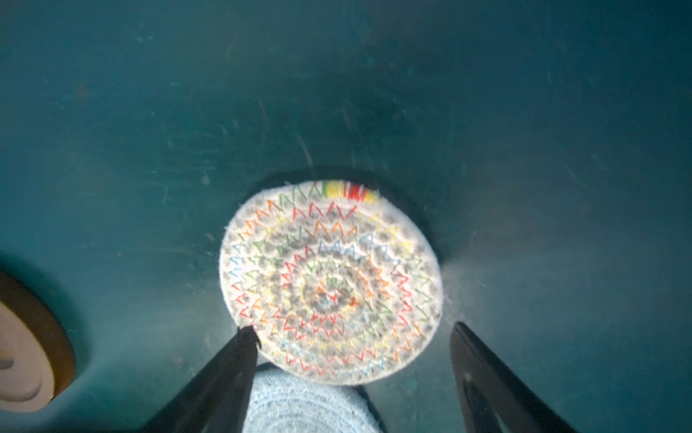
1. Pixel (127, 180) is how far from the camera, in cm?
12.0 cm.
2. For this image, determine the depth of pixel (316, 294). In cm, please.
11.8 cm.
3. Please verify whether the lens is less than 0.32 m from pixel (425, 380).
Yes.
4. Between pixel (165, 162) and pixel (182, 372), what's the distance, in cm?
12.8 cm.
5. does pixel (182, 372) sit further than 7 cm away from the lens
Yes.
